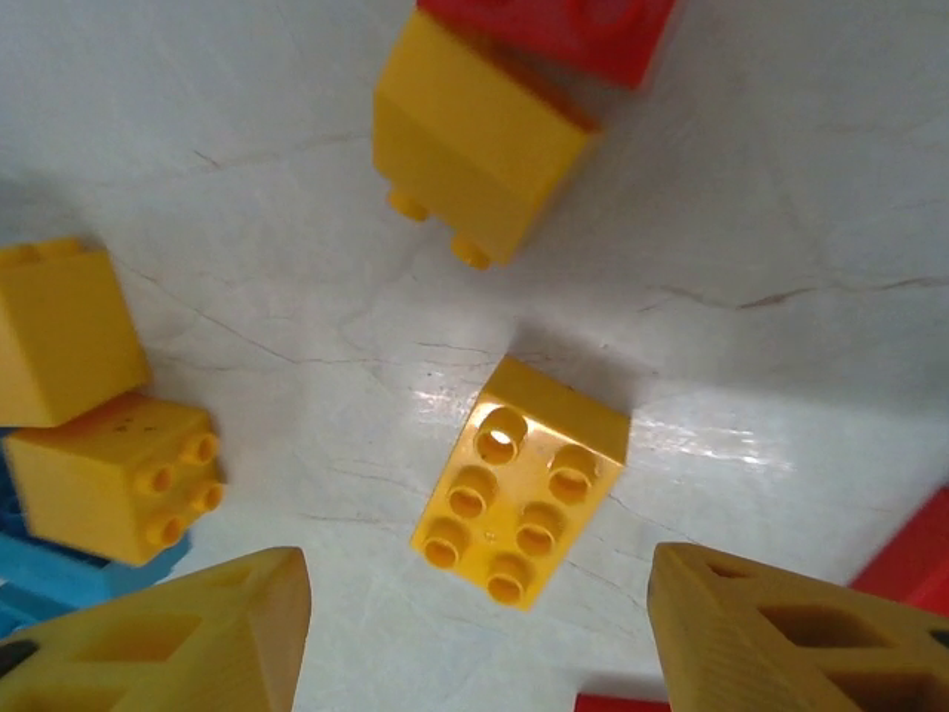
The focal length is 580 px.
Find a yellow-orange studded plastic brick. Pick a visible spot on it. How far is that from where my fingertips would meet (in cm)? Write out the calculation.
Where the fingertips would meet: at (476, 577), depth ≈ 9.3 cm
Yellow-orange studded plastic brick: at (539, 456), depth ≈ 11.7 cm
Ahead = object depth - fingertip depth = 11.7 - 9.3 = 2.4 cm
Right of the fingertips ≈ 1.3 cm
Down from the fingertips ≈ -1.5 cm
Distance = √(ahead² + right² + down²) = √(2.4² + 1.3² + (-1.5)²) = 3.1 cm
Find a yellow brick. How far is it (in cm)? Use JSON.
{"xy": [113, 482], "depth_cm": 14.2}
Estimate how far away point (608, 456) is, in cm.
11.3
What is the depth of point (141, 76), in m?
0.14
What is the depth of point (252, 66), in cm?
12.6
